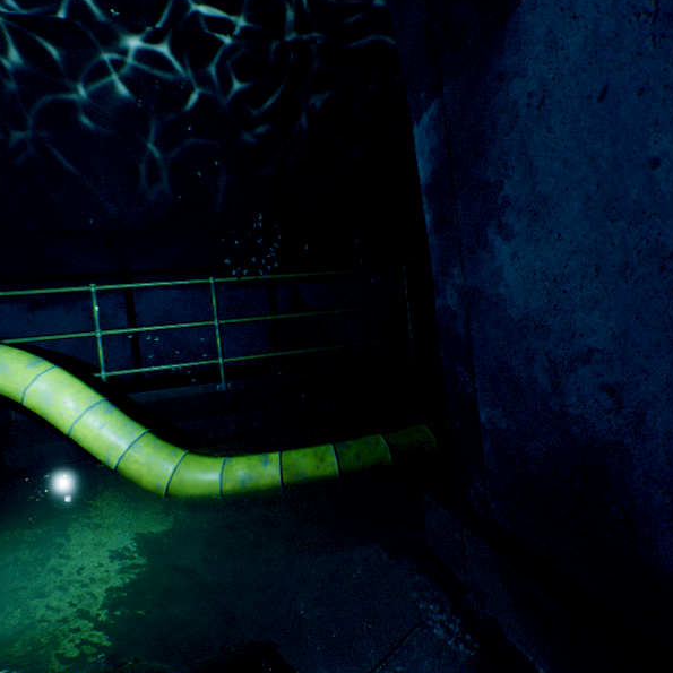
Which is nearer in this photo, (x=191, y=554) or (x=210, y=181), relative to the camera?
(x=191, y=554)

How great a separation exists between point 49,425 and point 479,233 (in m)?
4.73

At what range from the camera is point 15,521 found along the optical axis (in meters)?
3.35

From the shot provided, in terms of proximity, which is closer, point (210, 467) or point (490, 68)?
point (490, 68)

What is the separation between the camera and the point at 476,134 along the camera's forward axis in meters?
1.16

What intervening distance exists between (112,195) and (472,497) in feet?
18.9

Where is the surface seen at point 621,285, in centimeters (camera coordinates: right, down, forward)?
(62, -11, 79)

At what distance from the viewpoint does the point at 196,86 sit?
14.6 ft

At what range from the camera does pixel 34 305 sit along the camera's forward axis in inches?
197

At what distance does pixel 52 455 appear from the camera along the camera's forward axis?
4071mm

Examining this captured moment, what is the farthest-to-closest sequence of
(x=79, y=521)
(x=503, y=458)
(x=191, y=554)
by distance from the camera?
1. (x=79, y=521)
2. (x=191, y=554)
3. (x=503, y=458)

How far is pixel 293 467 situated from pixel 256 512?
483 mm

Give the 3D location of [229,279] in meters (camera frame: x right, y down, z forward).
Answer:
(-1.29, -0.68, 4.33)

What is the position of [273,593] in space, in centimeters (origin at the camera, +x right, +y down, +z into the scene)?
(-32, 128, 180)

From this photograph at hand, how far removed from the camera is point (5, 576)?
2.51 m

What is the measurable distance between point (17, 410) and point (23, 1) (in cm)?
389

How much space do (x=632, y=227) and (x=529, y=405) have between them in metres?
0.54

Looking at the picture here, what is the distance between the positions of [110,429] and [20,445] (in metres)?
1.87

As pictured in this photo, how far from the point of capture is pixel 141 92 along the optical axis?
4.37 meters

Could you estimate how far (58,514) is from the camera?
3.43m

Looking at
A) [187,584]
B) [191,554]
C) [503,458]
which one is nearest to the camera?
[503,458]

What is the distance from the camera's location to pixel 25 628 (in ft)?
6.55

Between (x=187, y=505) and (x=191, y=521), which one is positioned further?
(x=187, y=505)
